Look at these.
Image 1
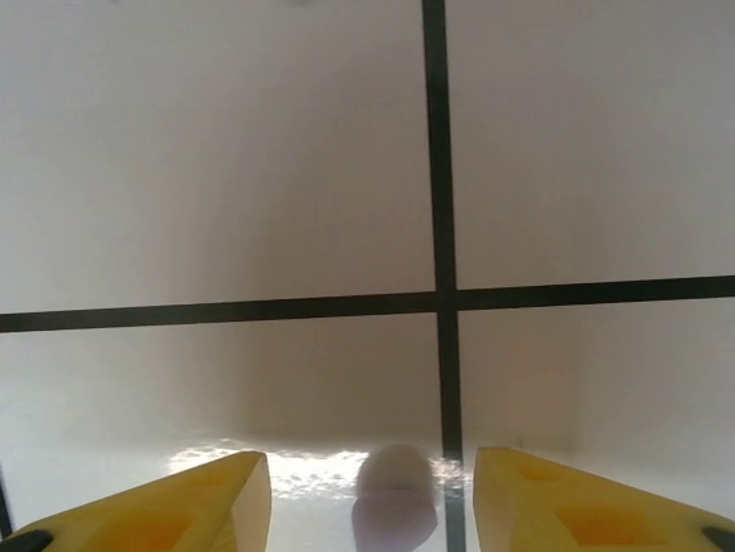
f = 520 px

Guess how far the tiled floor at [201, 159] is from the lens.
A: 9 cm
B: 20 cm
A: 9 cm
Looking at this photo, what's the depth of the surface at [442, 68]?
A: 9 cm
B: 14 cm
A: 9 cm
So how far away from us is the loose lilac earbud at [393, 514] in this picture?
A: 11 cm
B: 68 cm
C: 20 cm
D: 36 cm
A: 11 cm
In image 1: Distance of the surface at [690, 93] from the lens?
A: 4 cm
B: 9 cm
B: 9 cm
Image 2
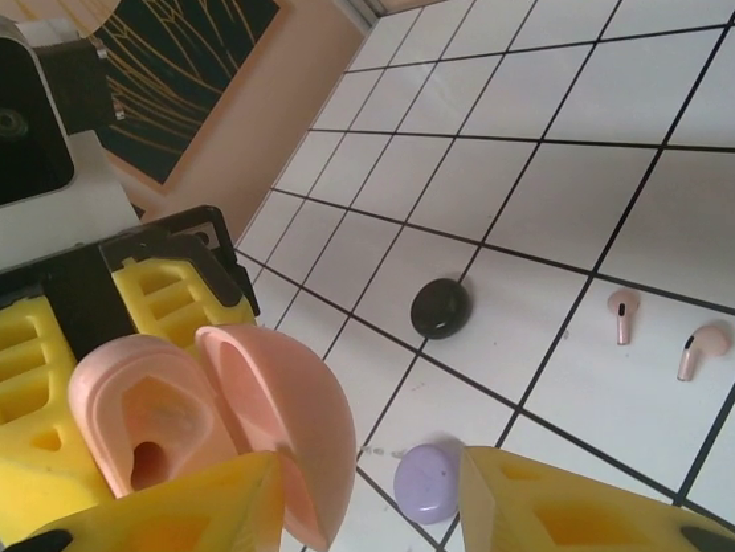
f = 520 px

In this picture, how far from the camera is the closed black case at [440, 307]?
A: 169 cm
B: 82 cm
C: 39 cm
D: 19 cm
C: 39 cm
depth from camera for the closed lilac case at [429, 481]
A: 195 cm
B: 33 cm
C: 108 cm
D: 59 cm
B: 33 cm
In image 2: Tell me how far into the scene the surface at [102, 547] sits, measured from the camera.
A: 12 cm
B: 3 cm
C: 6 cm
C: 6 cm
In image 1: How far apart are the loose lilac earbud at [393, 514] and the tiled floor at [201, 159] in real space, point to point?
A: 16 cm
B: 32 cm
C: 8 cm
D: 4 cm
C: 8 cm
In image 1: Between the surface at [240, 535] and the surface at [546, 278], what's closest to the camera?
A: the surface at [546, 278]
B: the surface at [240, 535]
B: the surface at [240, 535]
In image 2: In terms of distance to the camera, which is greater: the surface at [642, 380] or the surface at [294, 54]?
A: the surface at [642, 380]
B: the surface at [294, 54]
B: the surface at [294, 54]
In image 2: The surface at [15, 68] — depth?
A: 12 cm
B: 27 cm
A: 12 cm
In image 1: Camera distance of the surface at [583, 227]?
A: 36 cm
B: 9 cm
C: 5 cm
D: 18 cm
B: 9 cm
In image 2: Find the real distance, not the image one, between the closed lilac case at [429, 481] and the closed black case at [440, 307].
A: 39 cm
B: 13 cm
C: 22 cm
B: 13 cm
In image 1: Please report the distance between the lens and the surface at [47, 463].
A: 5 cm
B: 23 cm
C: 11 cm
C: 11 cm
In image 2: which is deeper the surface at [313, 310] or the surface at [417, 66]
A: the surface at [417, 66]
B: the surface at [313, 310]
A: the surface at [417, 66]
